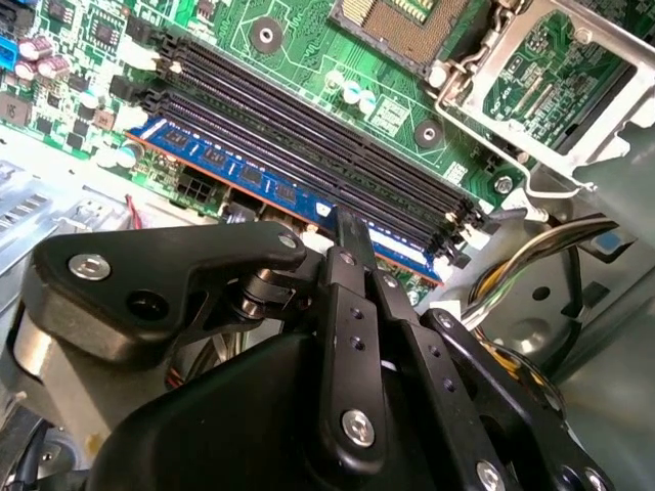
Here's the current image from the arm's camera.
ram visible? (Y/N)
Answer:
Y.
What distance separates the CPU socket from the camera? Roughly is fine. Reply in plain English. (Use 'not visible' if it's out of view.)
Answer:
Around 148 mm.
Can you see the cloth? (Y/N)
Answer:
N.
In terms of distance from the camera, does the green motherboard near 298,56 exceed point 540,284? (Y/N)
(Use 'not visible' if it's out of view.)
Answer:
N.
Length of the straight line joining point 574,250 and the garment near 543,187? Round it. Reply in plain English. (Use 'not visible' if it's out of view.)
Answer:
not visible
